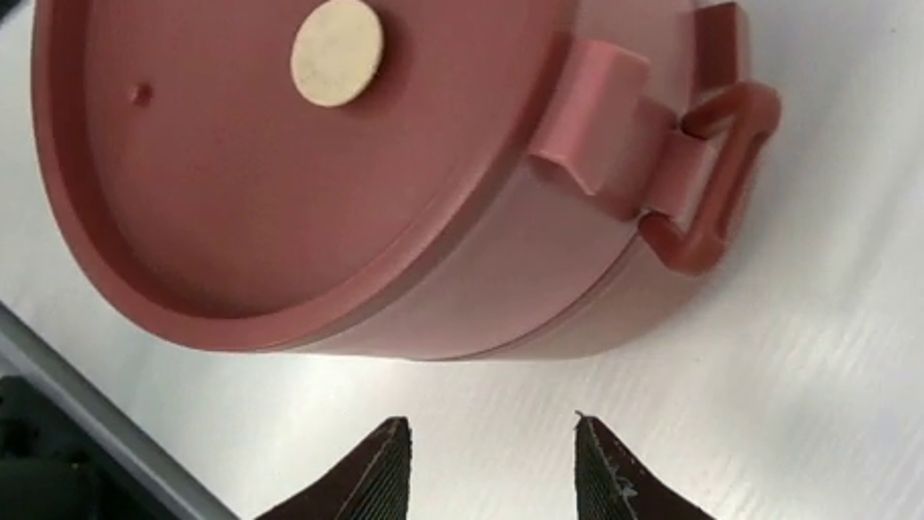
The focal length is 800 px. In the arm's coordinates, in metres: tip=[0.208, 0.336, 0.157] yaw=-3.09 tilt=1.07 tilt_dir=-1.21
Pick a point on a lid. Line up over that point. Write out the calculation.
Lid: at (297, 33)
Spot straight below the gripper: (696, 427)
Gap right in the image: about -0.037 m
Gap up in the image: about 0.080 m
Image right, in the arm's axes = (cos(yaw), sin(yaw)) = (cos(-3.09), sin(-3.09)) = (-0.999, -0.052)
Image up, in the arm's axes = (-sin(yaw), cos(yaw)) = (0.052, -0.999)
Move = gap right * image right + gap up * image up = -0.037 * (-0.999, -0.052) + 0.080 * (0.052, -0.999) = (0.041, -0.078) m
New position = tip + move = (0.208, 0.336) + (0.041, -0.078) = (0.249, 0.258) m
Distance to move = sqrt(0.041^2 + (-0.078)^2) = 0.088 m
Lined up before the move (within 0.02 m)? 0.088 >= 0.02, so no
